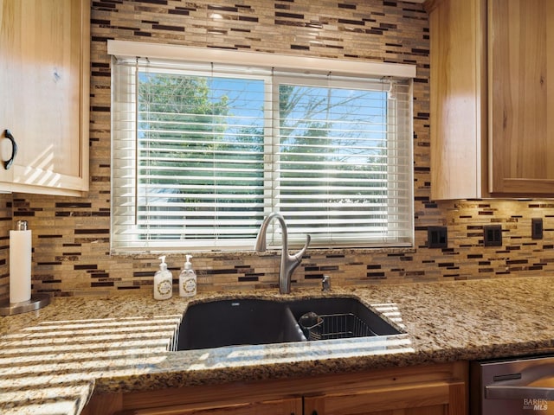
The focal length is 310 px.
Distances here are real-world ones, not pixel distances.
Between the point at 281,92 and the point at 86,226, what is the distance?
108cm

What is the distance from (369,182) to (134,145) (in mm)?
1131

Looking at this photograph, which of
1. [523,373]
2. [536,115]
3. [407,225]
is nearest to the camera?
[523,373]

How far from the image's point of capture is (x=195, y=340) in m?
1.25

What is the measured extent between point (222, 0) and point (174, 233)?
1.08m

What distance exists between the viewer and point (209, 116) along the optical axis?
142 centimetres

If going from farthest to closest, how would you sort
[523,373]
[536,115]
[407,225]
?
[407,225]
[536,115]
[523,373]

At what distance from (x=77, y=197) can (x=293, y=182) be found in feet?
3.10

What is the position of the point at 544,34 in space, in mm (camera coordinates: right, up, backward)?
(1133, 734, -1298)

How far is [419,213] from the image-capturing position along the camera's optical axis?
157 centimetres

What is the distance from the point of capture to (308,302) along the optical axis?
1.33 metres

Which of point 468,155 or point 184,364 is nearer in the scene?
point 184,364

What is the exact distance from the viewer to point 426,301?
4.11 feet

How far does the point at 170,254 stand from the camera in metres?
1.35

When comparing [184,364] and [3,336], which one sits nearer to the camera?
[184,364]

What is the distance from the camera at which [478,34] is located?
126 centimetres

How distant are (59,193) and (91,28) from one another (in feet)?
2.48

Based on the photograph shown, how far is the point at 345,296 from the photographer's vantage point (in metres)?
1.35

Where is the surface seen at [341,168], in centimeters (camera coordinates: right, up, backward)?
(33, 20, -155)

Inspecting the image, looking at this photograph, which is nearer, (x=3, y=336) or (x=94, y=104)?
(x=3, y=336)

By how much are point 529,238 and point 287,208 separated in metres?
1.33

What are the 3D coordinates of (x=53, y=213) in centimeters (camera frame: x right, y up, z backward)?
(-93, -2, -127)

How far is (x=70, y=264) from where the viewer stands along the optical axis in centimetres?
129
